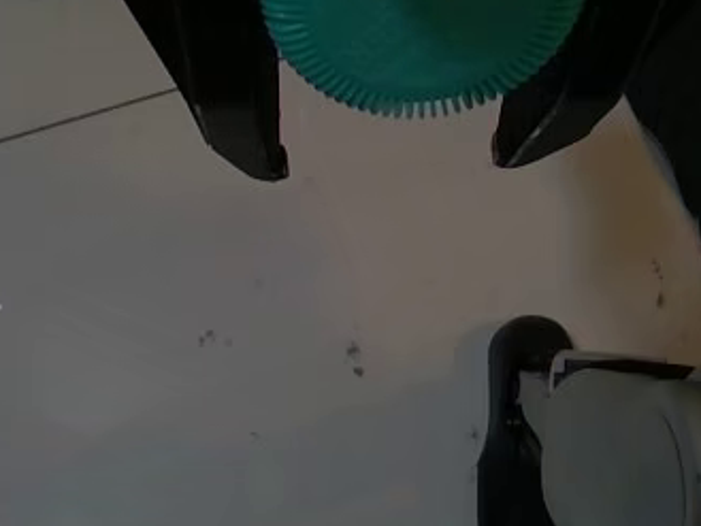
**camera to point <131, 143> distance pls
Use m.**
Looks like 0.656 meters.

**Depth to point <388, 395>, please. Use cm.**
61.8 centimeters.

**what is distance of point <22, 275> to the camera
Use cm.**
Somewhere near 62.6 centimeters.

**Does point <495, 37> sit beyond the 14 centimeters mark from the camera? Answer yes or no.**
no

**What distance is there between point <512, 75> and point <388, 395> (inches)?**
Best guess: 21.9 inches.

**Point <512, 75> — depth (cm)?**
It's 7.5 centimeters away.

